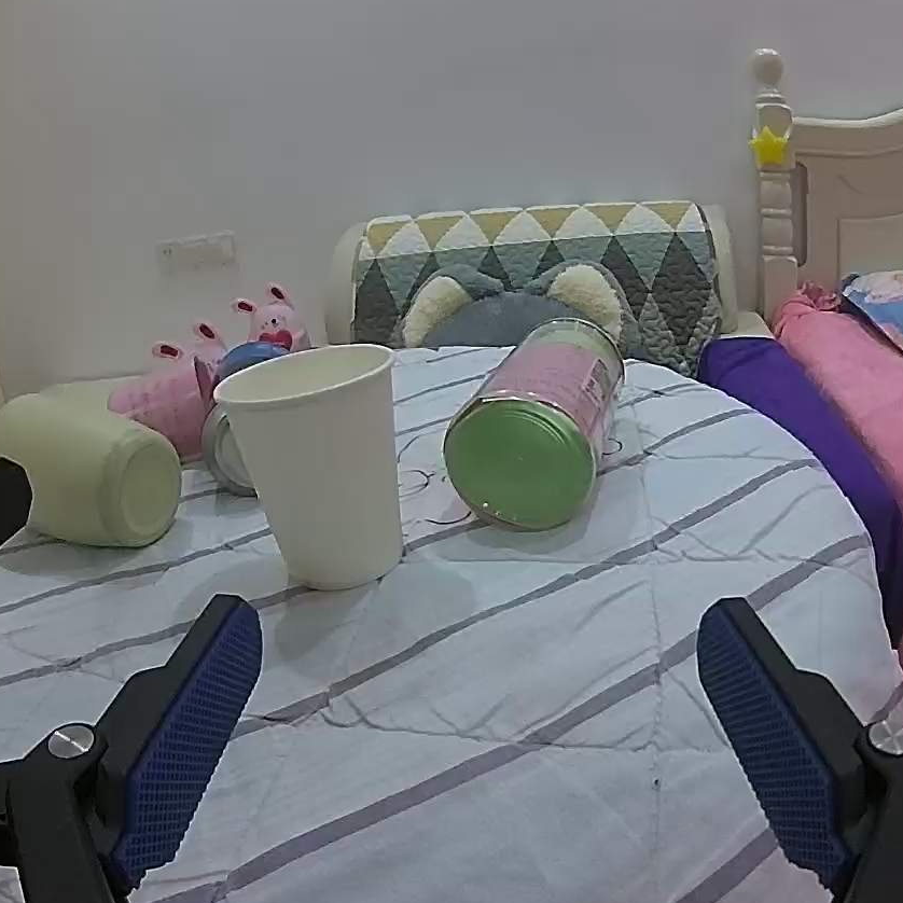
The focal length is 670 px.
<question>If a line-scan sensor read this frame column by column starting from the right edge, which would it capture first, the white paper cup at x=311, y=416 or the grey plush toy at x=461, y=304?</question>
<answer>The grey plush toy</answer>
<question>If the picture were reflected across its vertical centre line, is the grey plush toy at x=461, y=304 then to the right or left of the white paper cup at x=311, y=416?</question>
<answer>Left</answer>
